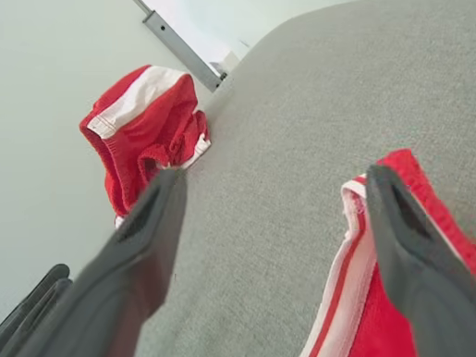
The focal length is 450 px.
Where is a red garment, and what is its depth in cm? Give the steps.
Pixel: (142, 127)
Opposite edges: (104, 162), (194, 90)
Apparent size = √((194 − 104)² + (162 − 90)²) = 115 px
Real size ≈ 11.9 cm
Depth = focal length × real size / apparent size = 450 × 11.9 / 115 = 46.6 cm
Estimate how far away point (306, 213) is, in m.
0.311
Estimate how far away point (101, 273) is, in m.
0.072
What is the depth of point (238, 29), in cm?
102.7
